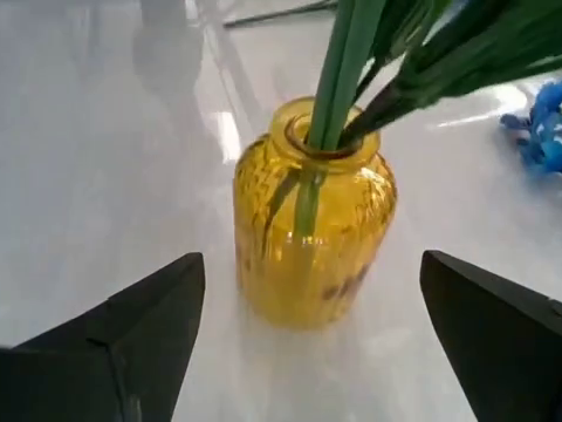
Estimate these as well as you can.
Input: I'd like the distance from the camera to the vase at pixel (300, 271).
Output: ~13.9 cm
Input: Measure the width of the vase at pixel (300, 271) from the image.
Output: ~5.7 cm
